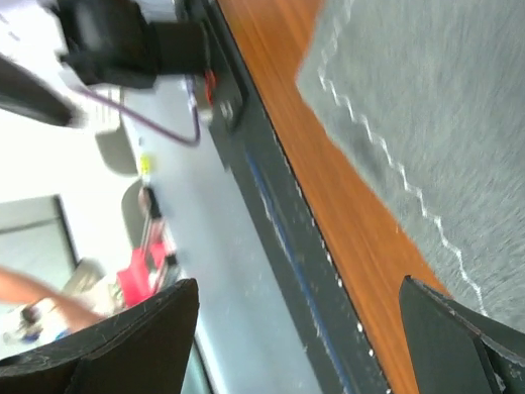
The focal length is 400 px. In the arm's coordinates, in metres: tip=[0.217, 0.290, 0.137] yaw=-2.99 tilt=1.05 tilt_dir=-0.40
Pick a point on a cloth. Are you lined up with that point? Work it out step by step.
Cloth: at (467, 100)
Where the gripper would land if it went straight down: (486, 221)
Gap right in the image ~ -0.023 m
Gap up in the image ~ 0.060 m
Image right, in the arm's axes = (cos(yaw), sin(yaw)) = (cos(-2.99), sin(-2.99)) = (-0.989, -0.151)
Image up, in the arm's axes = (-sin(yaw), cos(yaw)) = (0.151, -0.989)
Move = gap right * image right + gap up * image up = -0.023 * (-0.989, -0.151) + 0.060 * (0.151, -0.989) = (0.032, -0.056) m
New position = tip + move = (0.217, 0.290) + (0.032, -0.056) = (0.249, 0.234) m
Length of the move = sqrt(0.032**2 + (-0.056)**2) = 0.064 m
Lined up (within 0.02 m)? 0.064 >= 0.02, so no
